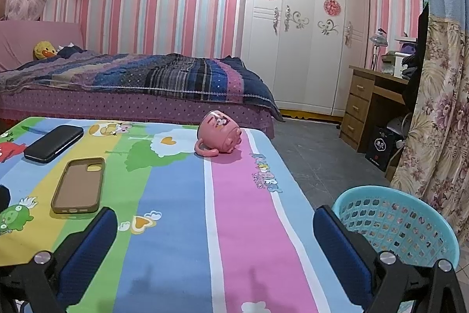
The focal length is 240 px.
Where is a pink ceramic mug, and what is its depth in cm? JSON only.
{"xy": [219, 133], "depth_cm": 48.0}
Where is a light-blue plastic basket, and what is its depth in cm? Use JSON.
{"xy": [396, 224], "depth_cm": 35.5}
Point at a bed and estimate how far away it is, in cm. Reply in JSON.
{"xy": [135, 80], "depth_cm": 124.2}
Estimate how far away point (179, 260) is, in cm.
24.1
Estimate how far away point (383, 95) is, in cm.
153.9
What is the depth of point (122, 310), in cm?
17.0
